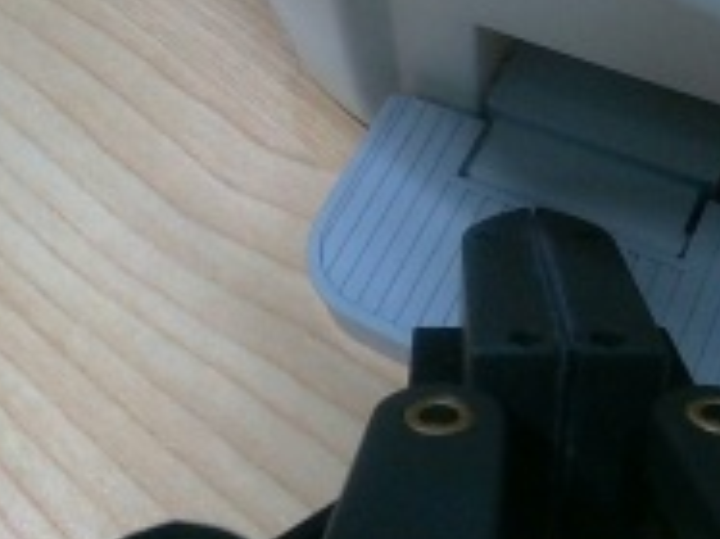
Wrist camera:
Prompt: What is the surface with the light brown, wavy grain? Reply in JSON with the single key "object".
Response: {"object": "wooden surface"}

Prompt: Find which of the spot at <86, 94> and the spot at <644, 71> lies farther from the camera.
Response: The spot at <86, 94>.

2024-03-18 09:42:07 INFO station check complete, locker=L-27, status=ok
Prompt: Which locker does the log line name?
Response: Locker L-27

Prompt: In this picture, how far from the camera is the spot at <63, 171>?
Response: 15.4 centimetres.

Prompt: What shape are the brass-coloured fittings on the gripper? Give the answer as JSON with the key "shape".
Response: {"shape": "ring"}

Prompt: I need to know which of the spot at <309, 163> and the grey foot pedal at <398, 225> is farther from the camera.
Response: The spot at <309, 163>.

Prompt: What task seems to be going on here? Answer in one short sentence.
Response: A gripper with its jaws closed is being held over a ridged part at the base of a pale object, though the exact task isn't clear.

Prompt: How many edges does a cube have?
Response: 12 edges

